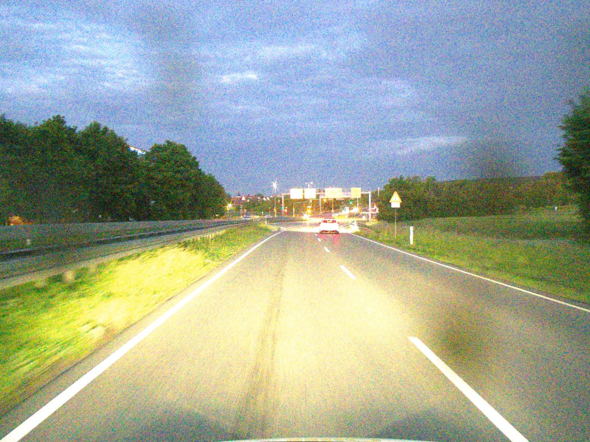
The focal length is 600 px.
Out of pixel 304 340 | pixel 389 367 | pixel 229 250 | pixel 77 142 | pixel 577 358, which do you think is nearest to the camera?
pixel 389 367

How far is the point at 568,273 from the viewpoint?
16337 mm

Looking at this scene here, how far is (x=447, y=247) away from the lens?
29.3 metres

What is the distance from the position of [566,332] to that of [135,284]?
24.5 feet

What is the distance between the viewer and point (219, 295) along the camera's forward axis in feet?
38.9

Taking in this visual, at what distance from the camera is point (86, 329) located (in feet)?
24.0

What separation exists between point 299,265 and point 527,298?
864cm

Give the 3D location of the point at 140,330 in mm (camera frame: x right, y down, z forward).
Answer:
(-2117, 1426, 8183)

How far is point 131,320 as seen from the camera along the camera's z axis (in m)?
8.87

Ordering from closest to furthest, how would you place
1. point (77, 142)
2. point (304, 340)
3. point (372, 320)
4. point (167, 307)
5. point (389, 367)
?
point (389, 367) → point (304, 340) → point (372, 320) → point (167, 307) → point (77, 142)

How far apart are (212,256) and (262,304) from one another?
11.5m

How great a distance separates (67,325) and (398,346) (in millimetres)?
4100

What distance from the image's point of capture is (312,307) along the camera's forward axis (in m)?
10.4

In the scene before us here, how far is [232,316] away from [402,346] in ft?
9.78

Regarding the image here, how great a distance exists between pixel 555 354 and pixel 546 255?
12.4 metres

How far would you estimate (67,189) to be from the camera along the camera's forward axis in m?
65.1

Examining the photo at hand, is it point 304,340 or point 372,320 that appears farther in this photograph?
point 372,320

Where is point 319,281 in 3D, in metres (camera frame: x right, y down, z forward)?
(0.59, 1.41, 14.61)

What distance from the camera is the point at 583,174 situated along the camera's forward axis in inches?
982

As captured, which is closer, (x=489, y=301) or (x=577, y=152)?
(x=489, y=301)

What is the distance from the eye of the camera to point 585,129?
24069 mm

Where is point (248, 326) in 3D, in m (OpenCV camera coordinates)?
(-0.66, 1.43, 8.47)

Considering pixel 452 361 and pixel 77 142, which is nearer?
pixel 452 361
